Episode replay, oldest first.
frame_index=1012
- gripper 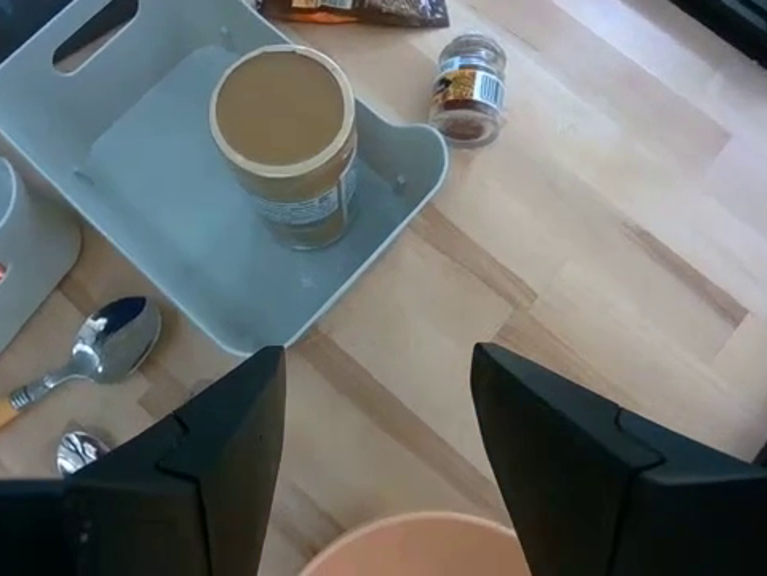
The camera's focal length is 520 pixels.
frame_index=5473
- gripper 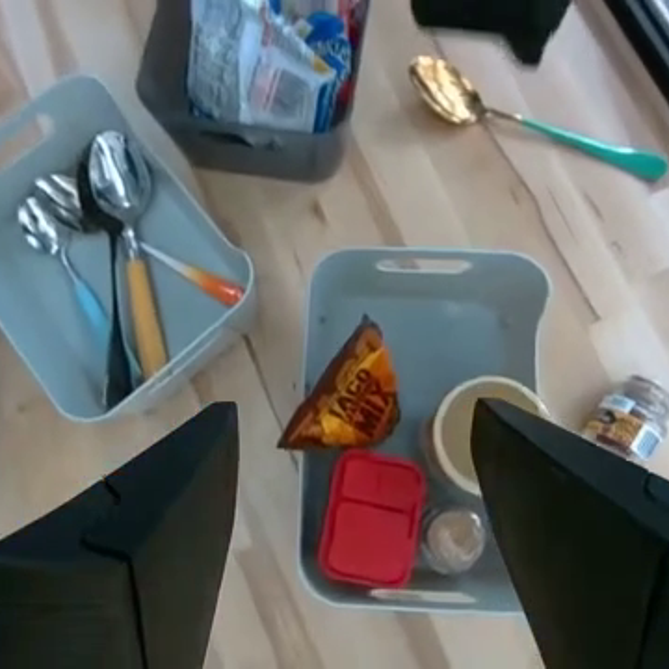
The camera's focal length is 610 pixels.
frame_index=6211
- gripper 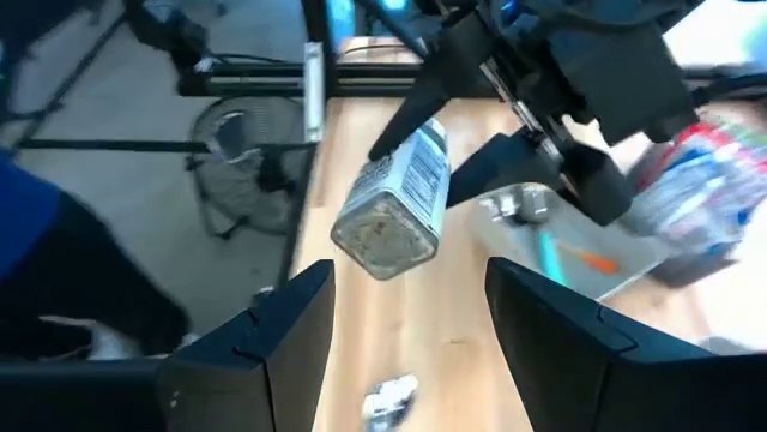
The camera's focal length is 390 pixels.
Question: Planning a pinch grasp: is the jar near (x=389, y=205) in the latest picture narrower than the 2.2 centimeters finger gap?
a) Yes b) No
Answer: b)

